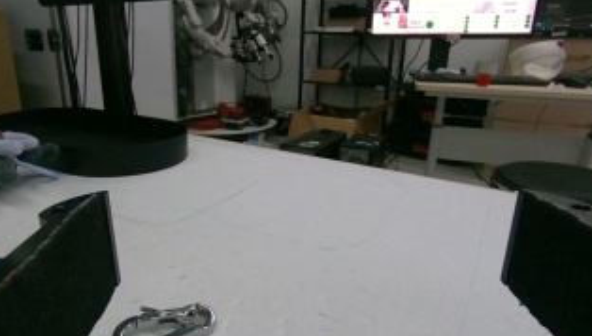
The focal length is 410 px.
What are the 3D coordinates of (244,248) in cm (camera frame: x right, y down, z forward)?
(-3.6, 5.5, 27.5)

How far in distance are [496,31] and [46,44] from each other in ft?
6.90

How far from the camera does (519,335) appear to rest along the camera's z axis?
0.674 ft

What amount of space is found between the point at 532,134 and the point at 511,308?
5.720 feet

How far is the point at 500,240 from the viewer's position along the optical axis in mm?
304

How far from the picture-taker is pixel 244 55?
336.5cm

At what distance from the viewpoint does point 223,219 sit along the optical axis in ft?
1.04

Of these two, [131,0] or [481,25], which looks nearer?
[131,0]

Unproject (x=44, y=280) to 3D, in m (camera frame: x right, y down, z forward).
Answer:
(-0.042, 0.019, 0.065)

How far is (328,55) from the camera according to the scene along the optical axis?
11.585 feet

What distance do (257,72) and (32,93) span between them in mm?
1886

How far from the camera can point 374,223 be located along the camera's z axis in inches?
12.71

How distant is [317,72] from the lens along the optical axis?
11.045ft

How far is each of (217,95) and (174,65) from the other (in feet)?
2.12

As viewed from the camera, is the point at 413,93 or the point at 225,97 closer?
the point at 413,93

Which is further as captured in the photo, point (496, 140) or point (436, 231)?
point (496, 140)

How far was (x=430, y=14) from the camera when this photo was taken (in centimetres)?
165.4

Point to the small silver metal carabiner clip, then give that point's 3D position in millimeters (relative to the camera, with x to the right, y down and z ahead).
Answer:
[163, 331], at (-65, 79, 190)
